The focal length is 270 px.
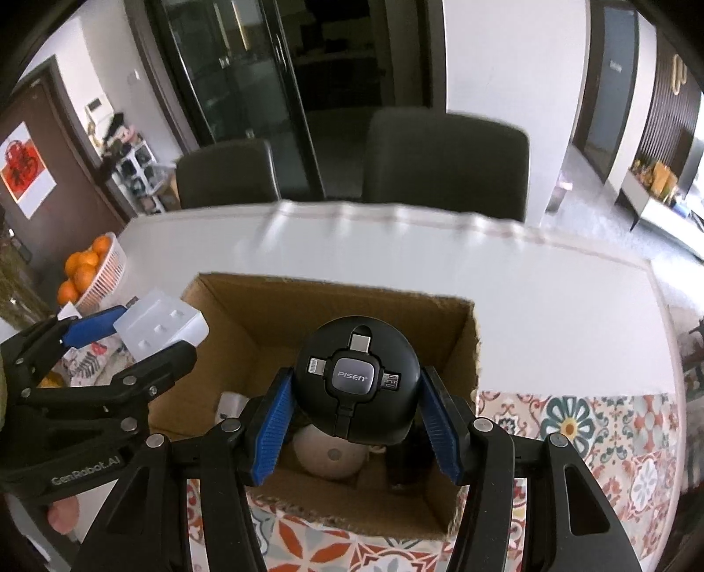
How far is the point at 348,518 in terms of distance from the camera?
0.113m

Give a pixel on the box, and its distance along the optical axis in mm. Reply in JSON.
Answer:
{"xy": [461, 317], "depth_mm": 177}

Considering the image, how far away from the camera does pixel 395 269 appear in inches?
15.13

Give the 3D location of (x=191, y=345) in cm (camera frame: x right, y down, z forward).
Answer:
(-8.7, 2.2, 12.4)

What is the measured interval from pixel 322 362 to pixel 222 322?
199 millimetres

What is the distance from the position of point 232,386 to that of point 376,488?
0.636 ft

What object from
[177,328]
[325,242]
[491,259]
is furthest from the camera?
[325,242]

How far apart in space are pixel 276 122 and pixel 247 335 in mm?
1470

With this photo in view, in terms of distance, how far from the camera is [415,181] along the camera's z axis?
559 millimetres

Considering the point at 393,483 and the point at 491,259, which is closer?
the point at 393,483

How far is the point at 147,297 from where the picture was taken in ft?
0.494

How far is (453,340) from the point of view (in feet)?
0.679

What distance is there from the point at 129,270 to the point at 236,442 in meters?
0.704

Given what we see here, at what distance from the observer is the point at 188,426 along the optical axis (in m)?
0.206

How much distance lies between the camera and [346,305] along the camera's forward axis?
7.87 inches

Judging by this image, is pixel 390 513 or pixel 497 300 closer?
pixel 390 513

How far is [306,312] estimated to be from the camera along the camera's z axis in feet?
0.733

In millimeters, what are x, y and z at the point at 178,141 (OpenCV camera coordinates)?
(-1149, -1049, 1241)

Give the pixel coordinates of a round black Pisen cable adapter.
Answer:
[357, 382]
